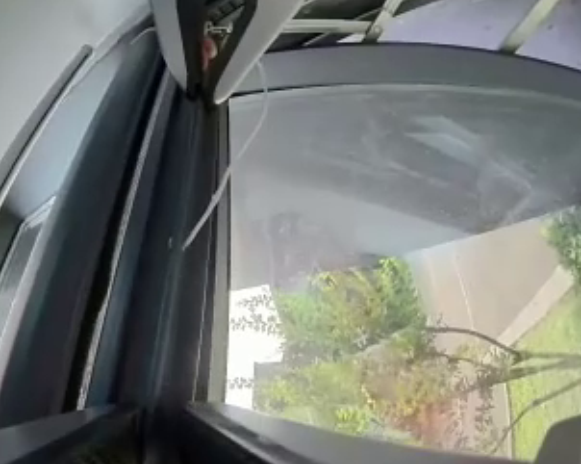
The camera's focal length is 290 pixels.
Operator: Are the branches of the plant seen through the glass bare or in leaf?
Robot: The branches are in leaf.
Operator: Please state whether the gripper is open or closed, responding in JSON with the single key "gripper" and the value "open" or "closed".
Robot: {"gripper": "closed"}
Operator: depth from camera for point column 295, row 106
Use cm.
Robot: Approx. 37.4 cm.
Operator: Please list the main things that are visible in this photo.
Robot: Glass pane, dark frame, gripper fingers, pale cord, plants, grass, pavement
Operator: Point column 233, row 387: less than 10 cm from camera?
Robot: No.
